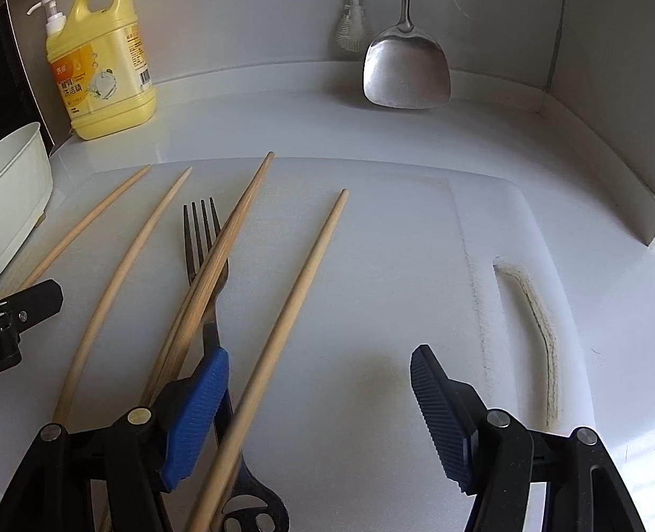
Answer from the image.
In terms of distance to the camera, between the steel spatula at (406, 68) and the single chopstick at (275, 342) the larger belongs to the steel spatula.
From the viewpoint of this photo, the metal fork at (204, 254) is 6.7 inches away.
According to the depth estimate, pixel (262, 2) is 11.8 inches from the camera.
